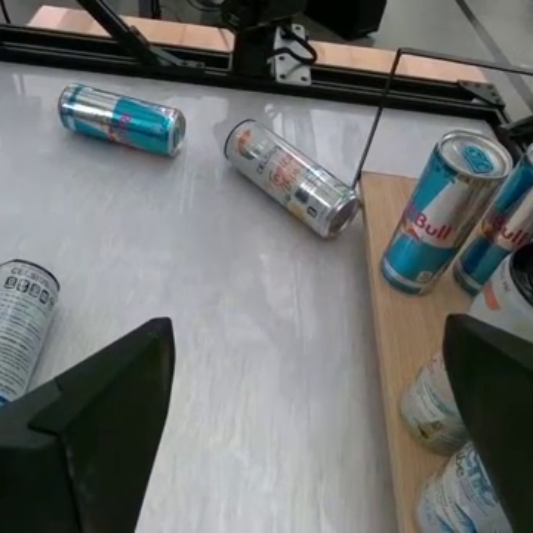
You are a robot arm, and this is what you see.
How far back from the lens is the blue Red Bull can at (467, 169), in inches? about 12.5 in
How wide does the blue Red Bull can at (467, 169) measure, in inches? about 2.0 in
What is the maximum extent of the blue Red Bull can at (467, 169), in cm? about 13.6 cm
